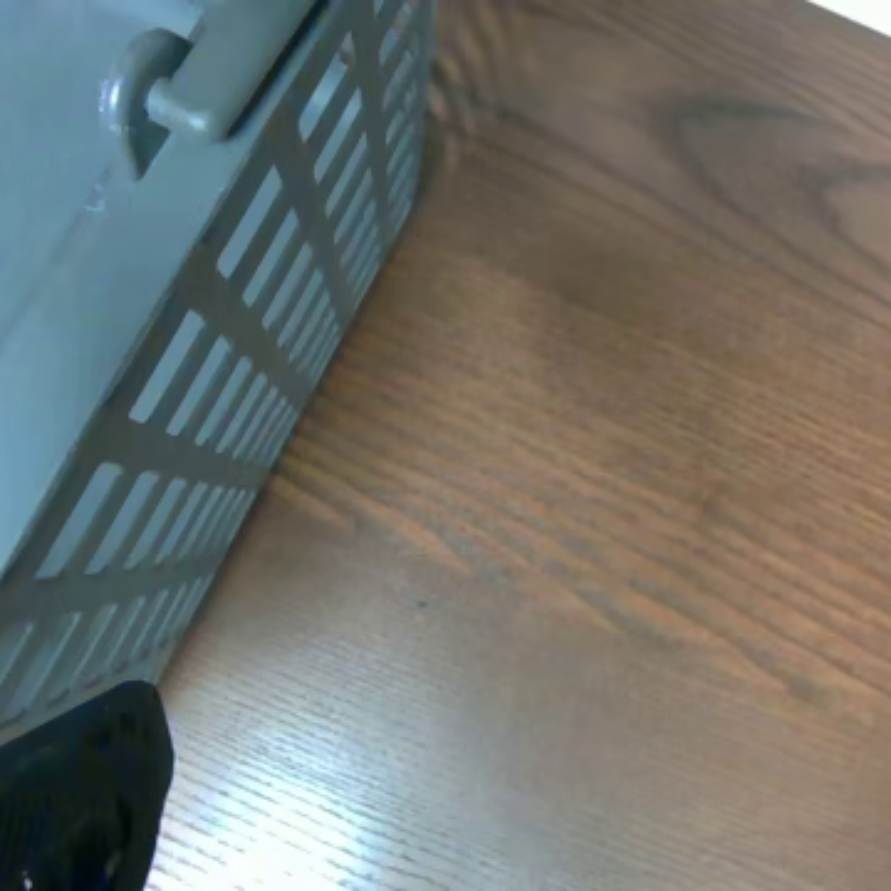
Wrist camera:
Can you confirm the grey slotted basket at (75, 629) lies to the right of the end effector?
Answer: no
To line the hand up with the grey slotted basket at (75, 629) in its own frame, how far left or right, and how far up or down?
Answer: Left by 4.5 inches / down by 2.0 inches.
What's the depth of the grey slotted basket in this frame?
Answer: 7.6 inches.
